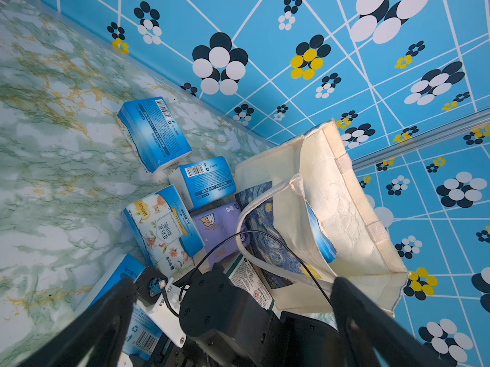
Nudging the blue pack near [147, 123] so it sits nearer the image's vertical centre line means moving it which way, right or left?
Right
Someone sees this photo reflected in a mirror. Which half, left or right, should they look at to find the blue pack?
Right
